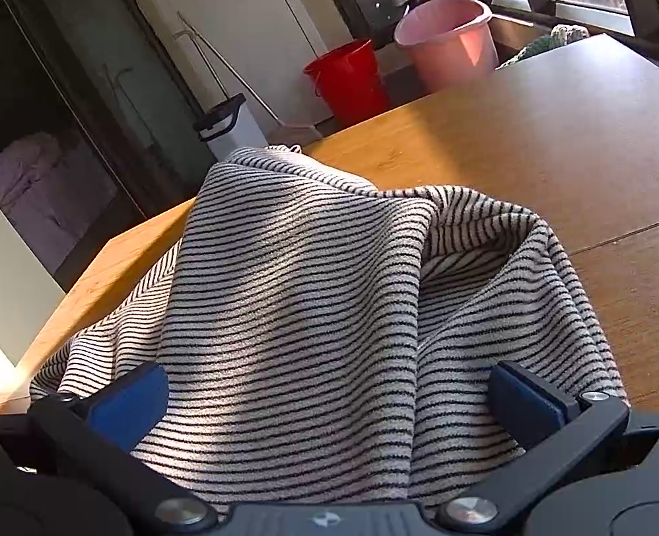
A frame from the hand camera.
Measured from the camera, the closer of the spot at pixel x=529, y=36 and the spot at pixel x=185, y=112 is the spot at pixel x=529, y=36.
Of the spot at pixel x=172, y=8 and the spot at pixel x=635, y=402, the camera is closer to the spot at pixel x=635, y=402.
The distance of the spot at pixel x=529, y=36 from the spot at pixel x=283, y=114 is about 1.2 m.
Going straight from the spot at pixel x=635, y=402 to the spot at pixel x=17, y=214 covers 2.0 m.
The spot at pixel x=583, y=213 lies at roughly 0.2 m from the camera.
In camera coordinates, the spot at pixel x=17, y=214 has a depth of 1.6 m.
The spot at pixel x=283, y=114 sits 2.3 m from the camera.
